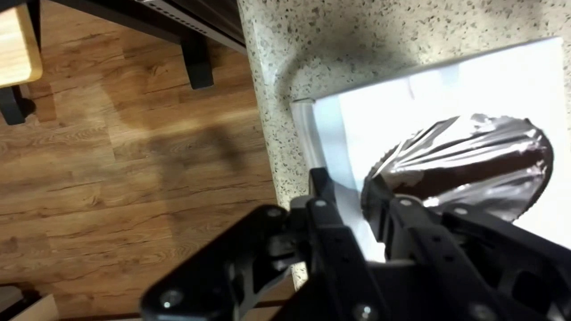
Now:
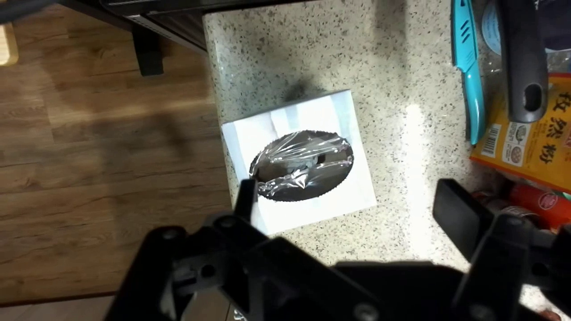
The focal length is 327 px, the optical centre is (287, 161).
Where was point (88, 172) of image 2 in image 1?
[146, 189]
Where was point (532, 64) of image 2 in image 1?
out of view
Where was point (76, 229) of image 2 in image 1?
[138, 247]
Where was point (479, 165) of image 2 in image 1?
out of view
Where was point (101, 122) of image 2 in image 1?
[156, 139]
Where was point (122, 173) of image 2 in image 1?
[178, 189]
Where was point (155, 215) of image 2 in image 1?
[211, 232]
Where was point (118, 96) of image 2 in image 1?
[172, 112]
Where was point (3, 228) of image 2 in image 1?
[75, 245]
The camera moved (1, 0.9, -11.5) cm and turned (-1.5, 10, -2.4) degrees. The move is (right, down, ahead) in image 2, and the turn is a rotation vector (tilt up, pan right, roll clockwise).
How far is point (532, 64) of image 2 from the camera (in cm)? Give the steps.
Match in image 1: out of view, so can't triangulate
Estimated depth: about 27.3 cm
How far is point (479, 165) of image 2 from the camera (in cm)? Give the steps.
Match in image 1: out of view, so can't triangulate
Estimated depth: about 43.2 cm
